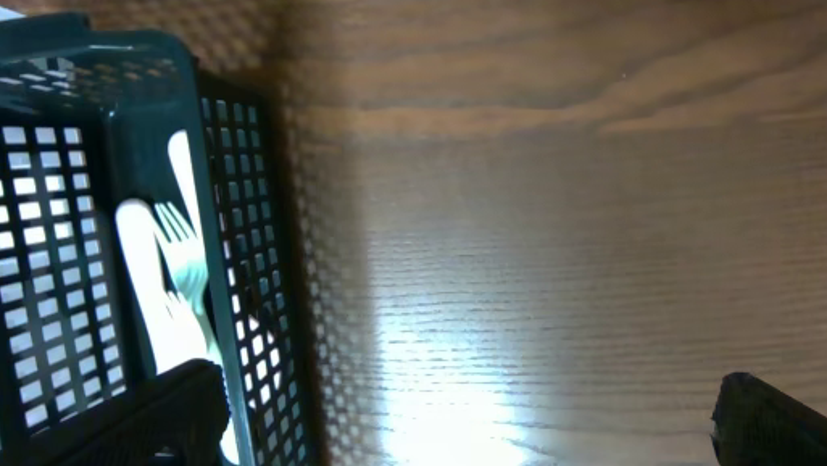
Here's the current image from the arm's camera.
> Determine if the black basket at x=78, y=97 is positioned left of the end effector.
yes
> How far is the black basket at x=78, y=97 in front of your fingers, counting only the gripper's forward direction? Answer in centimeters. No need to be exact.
19 cm
